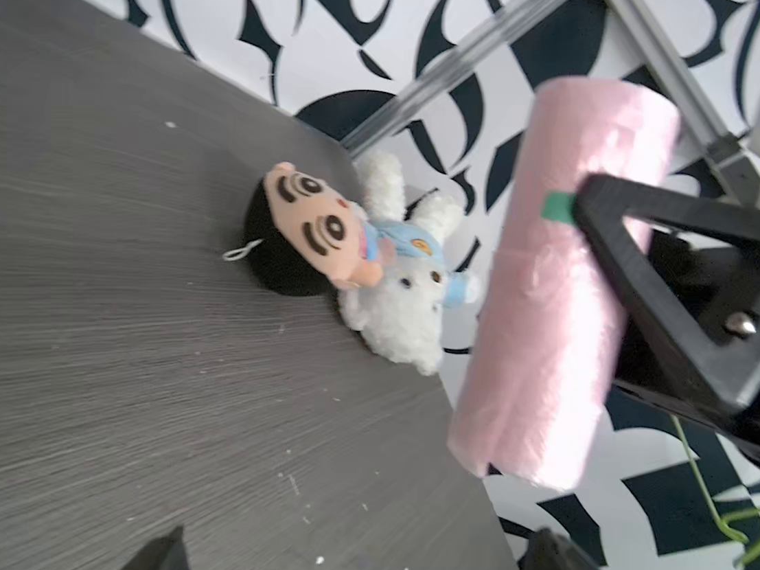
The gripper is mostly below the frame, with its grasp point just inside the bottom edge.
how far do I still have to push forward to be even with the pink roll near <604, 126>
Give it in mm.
103 mm
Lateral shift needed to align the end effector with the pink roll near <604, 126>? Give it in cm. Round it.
9 cm to the right
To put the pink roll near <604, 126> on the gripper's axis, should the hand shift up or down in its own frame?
up
